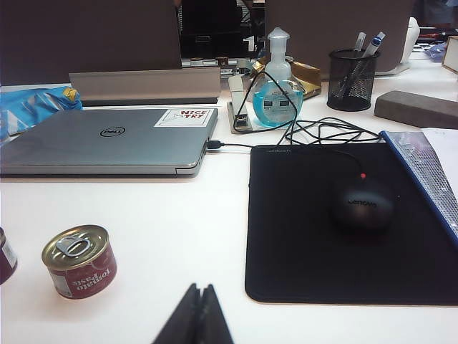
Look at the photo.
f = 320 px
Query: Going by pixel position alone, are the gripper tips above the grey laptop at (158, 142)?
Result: No
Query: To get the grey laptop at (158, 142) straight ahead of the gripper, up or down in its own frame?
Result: Down
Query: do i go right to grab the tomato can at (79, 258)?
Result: No
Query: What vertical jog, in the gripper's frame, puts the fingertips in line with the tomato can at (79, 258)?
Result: Down by 0.120 m
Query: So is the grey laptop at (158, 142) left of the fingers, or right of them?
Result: Left
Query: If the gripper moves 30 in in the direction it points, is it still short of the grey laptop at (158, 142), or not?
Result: No
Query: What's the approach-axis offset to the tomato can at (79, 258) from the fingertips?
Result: Approximately 0.127 m
